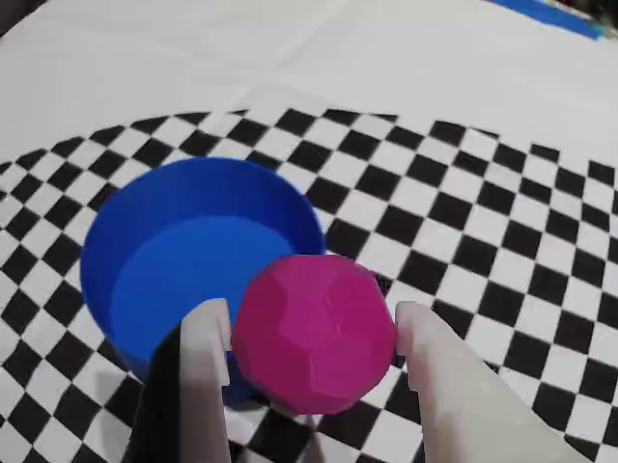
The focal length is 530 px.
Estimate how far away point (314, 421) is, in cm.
19.9
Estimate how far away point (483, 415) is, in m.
0.081
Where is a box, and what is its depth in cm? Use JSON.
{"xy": [184, 259], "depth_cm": 24.1}
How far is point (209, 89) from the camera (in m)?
0.321
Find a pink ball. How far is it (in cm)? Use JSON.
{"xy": [315, 333], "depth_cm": 10.9}
